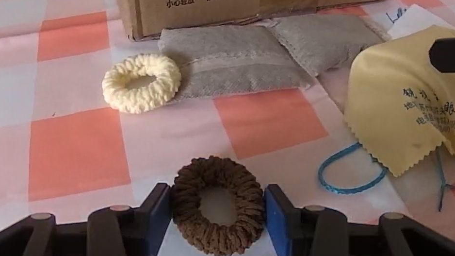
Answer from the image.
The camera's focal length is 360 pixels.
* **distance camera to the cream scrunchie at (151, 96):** 196mm
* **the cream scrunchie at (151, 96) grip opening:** 45mm
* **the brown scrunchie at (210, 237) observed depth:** 139mm
